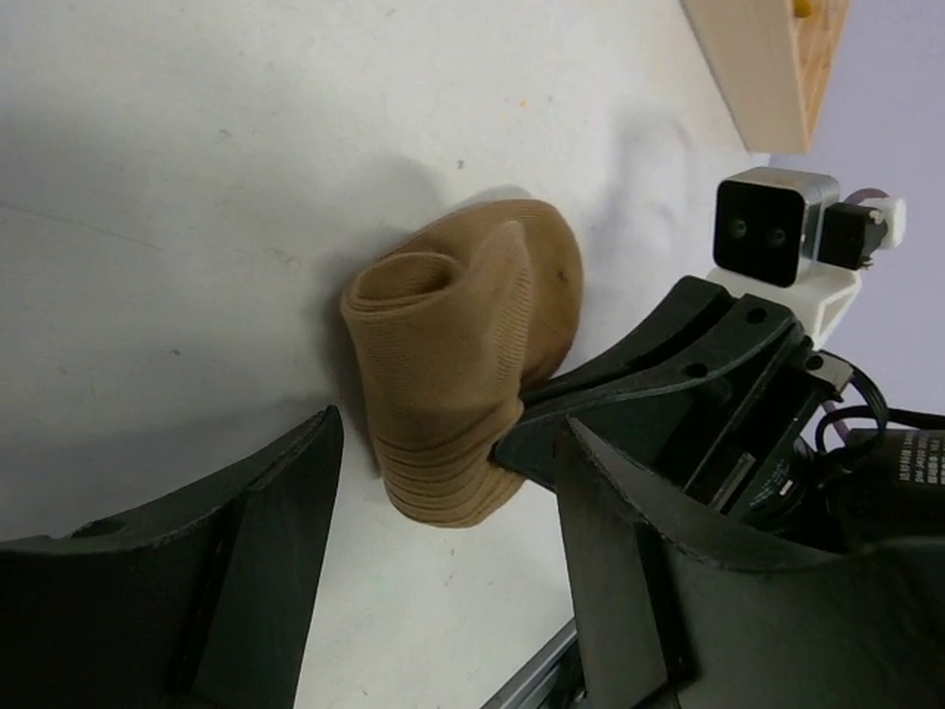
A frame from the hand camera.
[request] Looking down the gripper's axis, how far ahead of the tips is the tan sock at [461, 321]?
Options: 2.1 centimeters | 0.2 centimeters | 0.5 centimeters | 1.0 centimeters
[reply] 2.1 centimeters
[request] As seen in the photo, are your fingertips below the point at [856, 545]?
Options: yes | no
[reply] no
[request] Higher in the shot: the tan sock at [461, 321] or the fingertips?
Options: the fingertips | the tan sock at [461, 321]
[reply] the tan sock at [461, 321]
